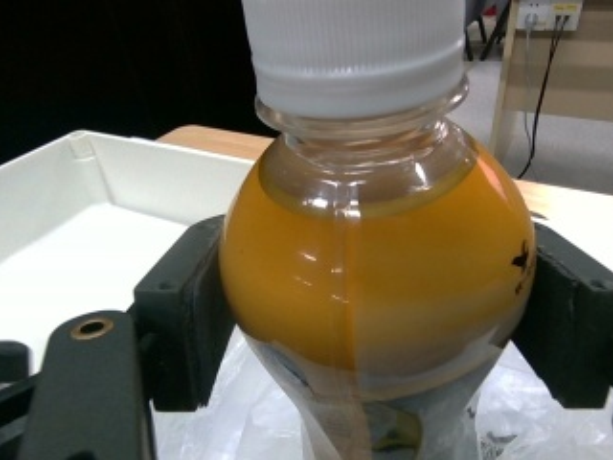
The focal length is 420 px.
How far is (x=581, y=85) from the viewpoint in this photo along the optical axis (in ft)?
3.965

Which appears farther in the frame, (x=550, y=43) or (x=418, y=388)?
(x=550, y=43)

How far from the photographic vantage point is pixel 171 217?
442 mm

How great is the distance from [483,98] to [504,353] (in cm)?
239.5

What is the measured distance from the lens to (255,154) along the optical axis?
56.8 cm

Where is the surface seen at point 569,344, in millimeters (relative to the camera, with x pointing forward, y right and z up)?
(74, 50, -22)

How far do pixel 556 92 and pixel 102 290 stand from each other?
140.0 cm

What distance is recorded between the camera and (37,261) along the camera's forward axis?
0.411 m

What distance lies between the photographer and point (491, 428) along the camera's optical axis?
22.2 cm

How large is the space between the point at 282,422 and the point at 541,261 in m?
0.207

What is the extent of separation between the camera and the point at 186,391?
7.8cm

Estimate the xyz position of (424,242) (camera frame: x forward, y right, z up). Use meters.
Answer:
(0.065, 0.019, -0.002)

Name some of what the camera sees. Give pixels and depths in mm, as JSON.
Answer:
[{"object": "bottle", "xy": [378, 278], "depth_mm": 65}]

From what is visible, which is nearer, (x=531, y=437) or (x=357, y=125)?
(x=357, y=125)

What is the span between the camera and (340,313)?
6.6 cm

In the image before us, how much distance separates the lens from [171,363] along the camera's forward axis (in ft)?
0.253

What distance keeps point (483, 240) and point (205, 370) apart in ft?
0.187

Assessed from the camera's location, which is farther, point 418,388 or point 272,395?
point 272,395
